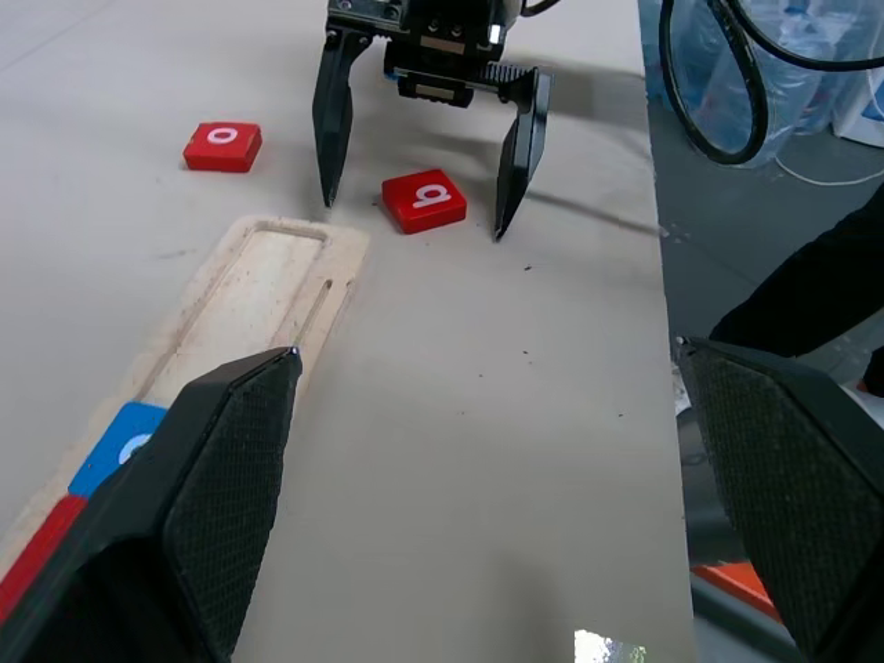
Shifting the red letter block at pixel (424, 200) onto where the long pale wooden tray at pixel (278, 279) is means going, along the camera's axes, 2.2 in to the left, 1.5 in down and 1.1 in back.
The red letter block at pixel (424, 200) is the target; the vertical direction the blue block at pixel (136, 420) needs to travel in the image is up.
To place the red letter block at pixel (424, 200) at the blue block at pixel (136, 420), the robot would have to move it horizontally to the left in the image.
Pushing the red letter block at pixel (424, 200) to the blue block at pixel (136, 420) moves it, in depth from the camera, closer
